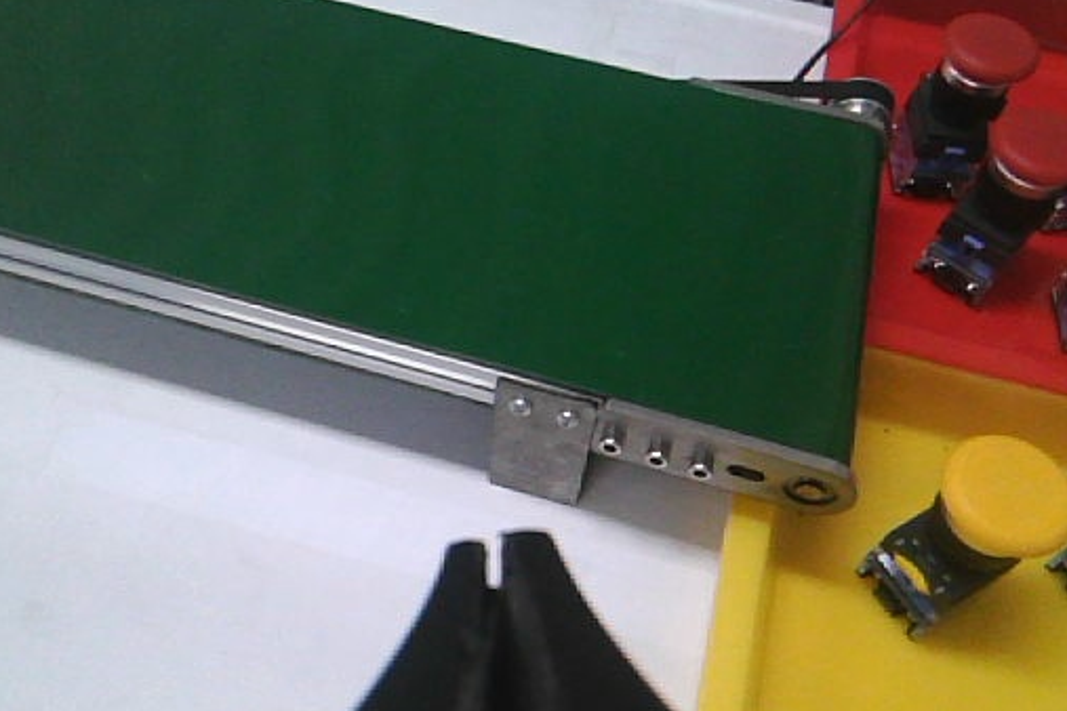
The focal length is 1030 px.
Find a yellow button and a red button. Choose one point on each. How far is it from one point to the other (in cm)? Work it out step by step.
Yellow button: at (1009, 497), depth ≈ 29.8 cm
Red button: at (990, 49), depth ≈ 41.0 cm
Difference in the image plane ≈ 16.6 cm
Depth difference = 41.0 − 29.8 = 11.2 cm
Straight-line distance = √(difference in the image plane² + depth difference²) = √(16.6² + 11.2²) = 20.0 cm
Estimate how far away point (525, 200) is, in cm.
36.5
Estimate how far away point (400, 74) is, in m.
0.397
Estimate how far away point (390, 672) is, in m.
0.085
